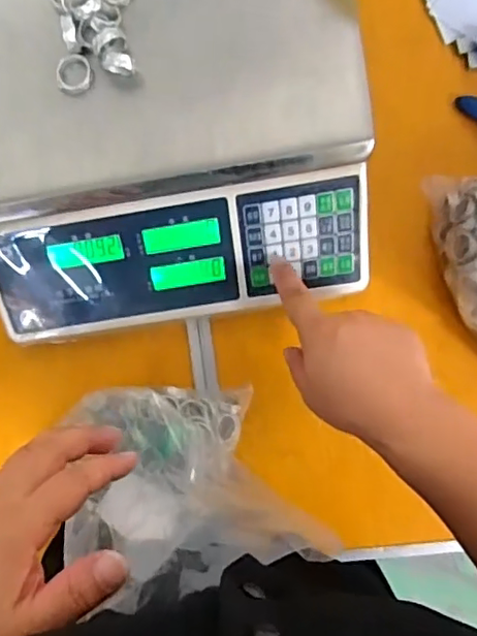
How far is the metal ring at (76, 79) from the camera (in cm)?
39.5
